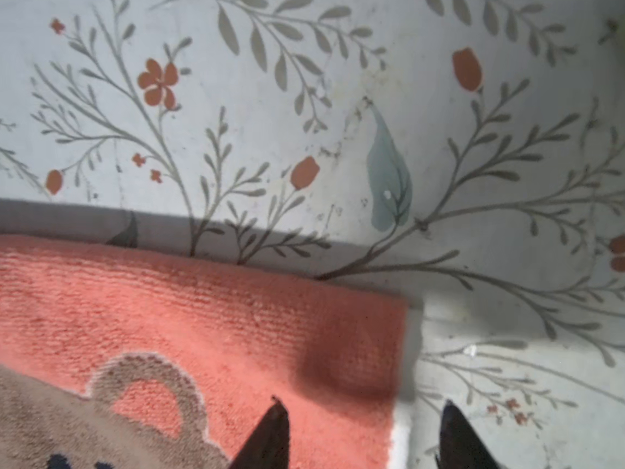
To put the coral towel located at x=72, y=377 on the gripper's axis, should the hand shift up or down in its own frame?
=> Down.
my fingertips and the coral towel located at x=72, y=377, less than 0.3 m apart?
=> Yes.
